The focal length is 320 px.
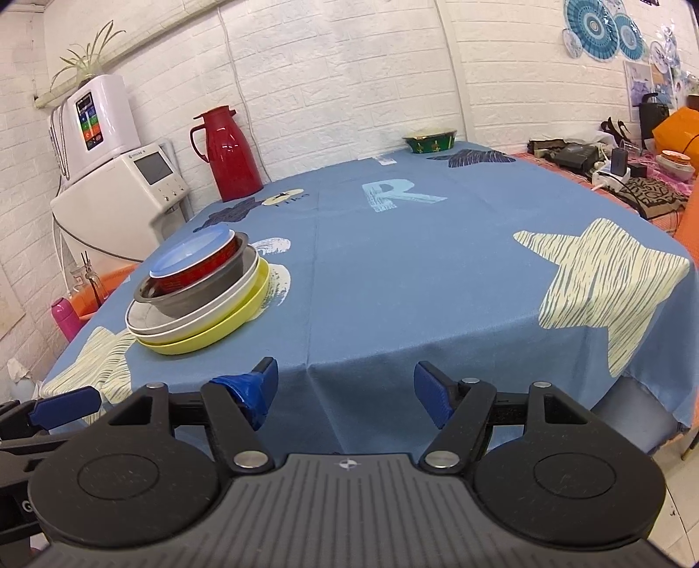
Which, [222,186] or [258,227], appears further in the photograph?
[222,186]

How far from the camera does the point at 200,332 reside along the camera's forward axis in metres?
0.280

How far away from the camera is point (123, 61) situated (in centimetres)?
72.6

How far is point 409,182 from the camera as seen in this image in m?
0.596

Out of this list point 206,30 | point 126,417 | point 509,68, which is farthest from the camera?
point 509,68

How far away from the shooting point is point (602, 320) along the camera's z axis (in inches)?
8.53

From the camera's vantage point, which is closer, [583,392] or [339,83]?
[583,392]

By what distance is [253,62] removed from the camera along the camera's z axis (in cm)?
80.3

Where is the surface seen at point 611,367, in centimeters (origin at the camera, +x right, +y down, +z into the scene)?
(25.8, 8.1, 23.7)

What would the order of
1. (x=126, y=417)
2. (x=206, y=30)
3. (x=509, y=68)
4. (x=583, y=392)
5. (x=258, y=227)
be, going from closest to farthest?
(x=126, y=417), (x=583, y=392), (x=258, y=227), (x=206, y=30), (x=509, y=68)

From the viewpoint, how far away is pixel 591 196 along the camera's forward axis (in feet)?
1.225

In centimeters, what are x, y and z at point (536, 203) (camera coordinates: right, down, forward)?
(25.9, -11.4, 39.1)

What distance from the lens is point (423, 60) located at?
32.13 inches

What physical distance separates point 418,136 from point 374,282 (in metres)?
0.663

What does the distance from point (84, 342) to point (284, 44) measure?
3.081ft

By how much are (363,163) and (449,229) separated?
1.929 ft

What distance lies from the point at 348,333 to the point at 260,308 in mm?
113

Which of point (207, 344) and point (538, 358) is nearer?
point (538, 358)

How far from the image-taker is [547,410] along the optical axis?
0.248ft

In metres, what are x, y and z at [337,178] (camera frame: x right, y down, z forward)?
(-0.030, -0.261, 0.771)

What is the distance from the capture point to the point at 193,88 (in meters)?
0.823

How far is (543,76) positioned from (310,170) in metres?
0.894

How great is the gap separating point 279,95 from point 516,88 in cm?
77.9
